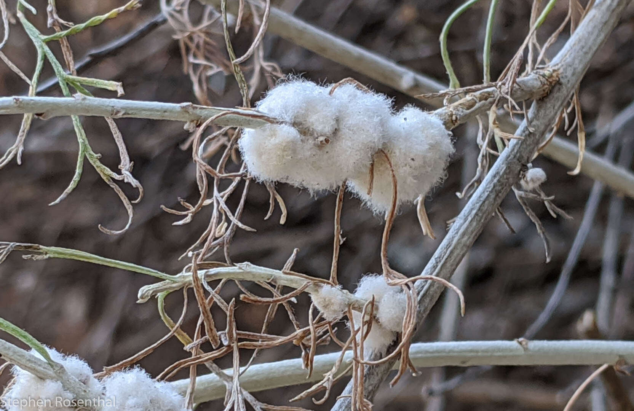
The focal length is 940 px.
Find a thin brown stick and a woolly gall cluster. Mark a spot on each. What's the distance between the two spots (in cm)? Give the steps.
Thin brown stick: at (336, 233), depth ≈ 13.8 cm
Woolly gall cluster: at (347, 142), depth ≈ 13.4 cm
Offset across the image ≈ 1.3 cm
Depth offset = 13.8 - 13.4 = 0.4 cm
Straight-line distance = √(offset across the image² + depth offset²) = √(1.3² + 0.4²) = 1.4 cm
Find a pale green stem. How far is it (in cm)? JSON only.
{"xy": [85, 258], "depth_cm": 13.0}
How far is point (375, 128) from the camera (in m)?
0.135
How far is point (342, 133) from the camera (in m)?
0.134
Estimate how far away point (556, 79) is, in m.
0.161
